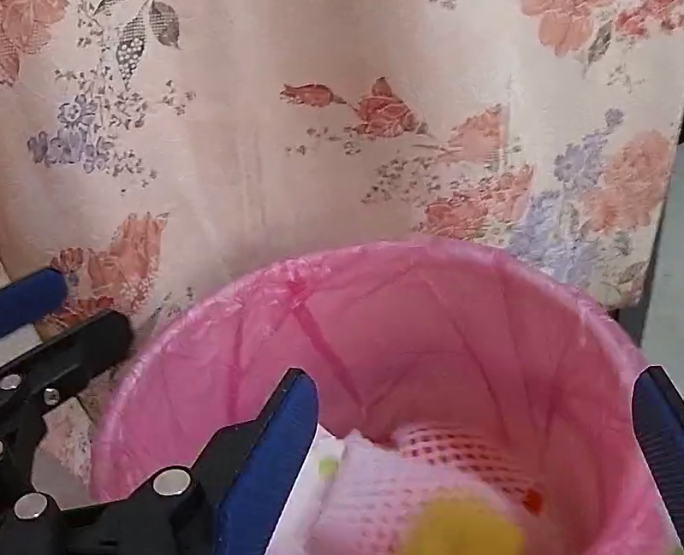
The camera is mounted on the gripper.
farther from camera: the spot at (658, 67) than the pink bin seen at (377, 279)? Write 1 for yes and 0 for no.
1

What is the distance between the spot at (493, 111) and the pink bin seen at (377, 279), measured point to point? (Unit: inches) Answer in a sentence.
Taking depth into account, the spot at (493, 111) and the pink bin seen at (377, 279) are 5.9 in apart.

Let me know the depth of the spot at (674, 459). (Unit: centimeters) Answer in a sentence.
The spot at (674, 459) lies at roughly 8.0 cm from the camera.

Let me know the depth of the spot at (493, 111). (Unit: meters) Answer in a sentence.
Looking through the camera, the spot at (493, 111) is about 0.341 m away.

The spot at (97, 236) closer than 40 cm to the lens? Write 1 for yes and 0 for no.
1

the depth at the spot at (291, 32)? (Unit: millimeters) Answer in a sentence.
The range from the camera to the spot at (291, 32) is 310 mm.

